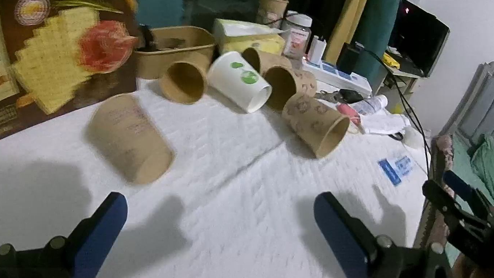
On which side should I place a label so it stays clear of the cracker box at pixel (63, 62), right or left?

Right

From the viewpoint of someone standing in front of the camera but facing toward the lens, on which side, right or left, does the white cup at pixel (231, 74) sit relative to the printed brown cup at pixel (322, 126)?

Right

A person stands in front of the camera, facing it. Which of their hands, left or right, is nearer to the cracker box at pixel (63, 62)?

Right

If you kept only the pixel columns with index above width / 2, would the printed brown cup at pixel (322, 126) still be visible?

Yes

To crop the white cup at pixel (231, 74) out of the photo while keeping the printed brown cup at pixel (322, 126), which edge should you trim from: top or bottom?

Top

